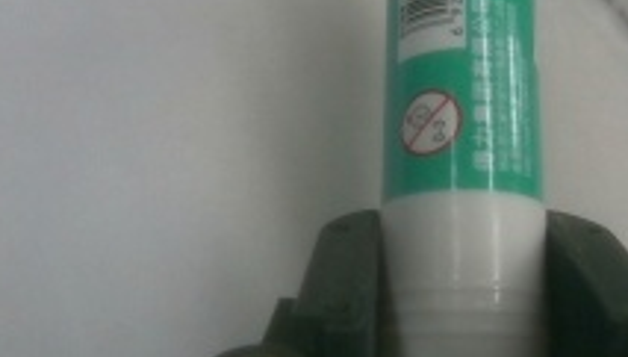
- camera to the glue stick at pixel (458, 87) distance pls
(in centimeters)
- 8.0 centimeters from the camera.
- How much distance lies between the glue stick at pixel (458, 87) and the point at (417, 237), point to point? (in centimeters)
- Straight line: 2.0 centimeters.
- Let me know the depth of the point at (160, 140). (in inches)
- The camera is 5.2 inches from the point at (160, 140).
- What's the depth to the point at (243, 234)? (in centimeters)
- The camera is 13.0 centimeters from the point at (243, 234).
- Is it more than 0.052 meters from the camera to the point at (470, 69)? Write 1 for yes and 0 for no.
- 1
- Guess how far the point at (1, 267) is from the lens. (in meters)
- Somewhere near 0.118 meters.
